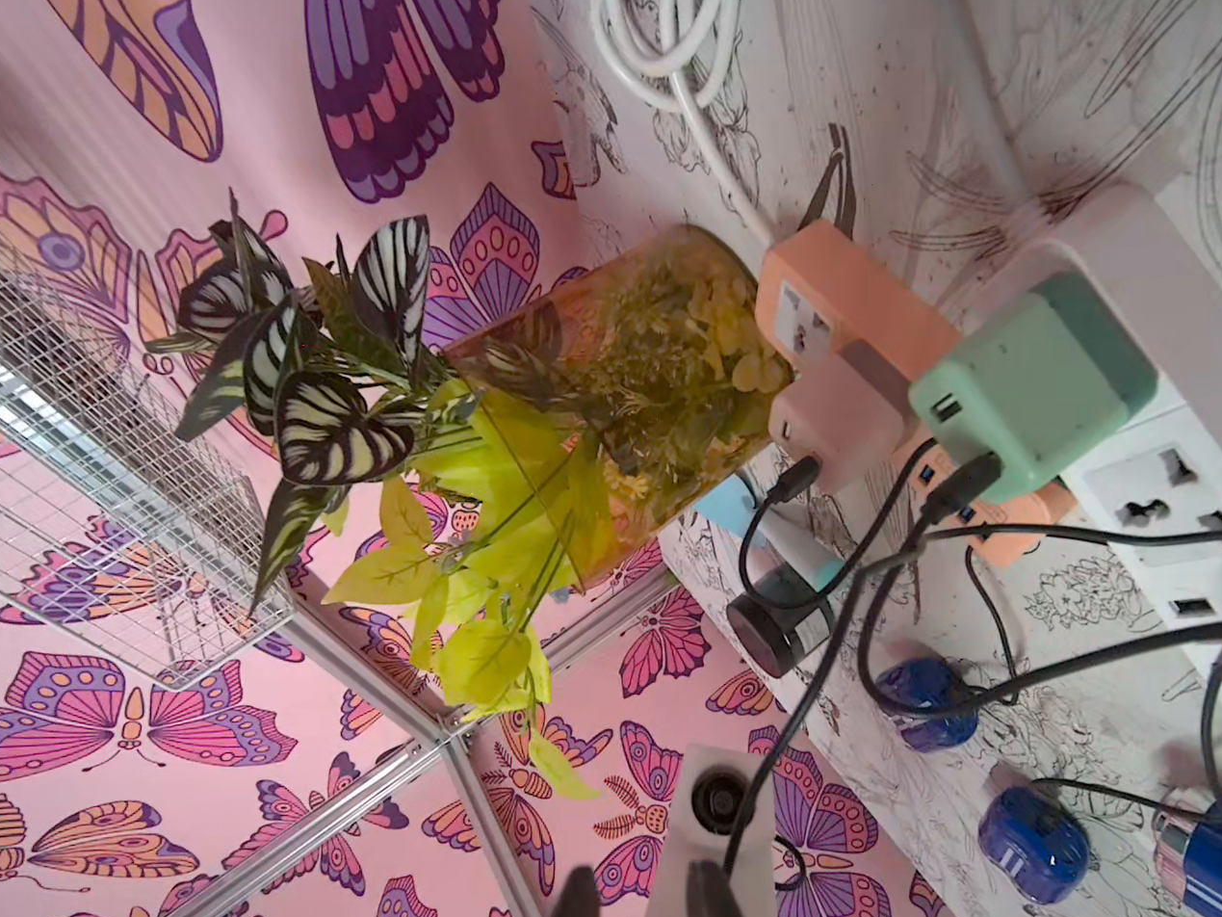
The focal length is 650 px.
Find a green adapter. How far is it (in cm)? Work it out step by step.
Position in the image: (1037, 386)
Endpoints: (985, 325), (1083, 453)
Span in pixels = sqrt((1083 - 985)**2 + (453 - 325)**2) = 161 px
Real span ~ 3.9 cm
Distance = focal length * real span / span in pixels = 650 * 3.9 / 161 = 15.7 cm
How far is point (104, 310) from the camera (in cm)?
43.1
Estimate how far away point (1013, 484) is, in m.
0.17
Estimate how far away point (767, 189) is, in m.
0.31
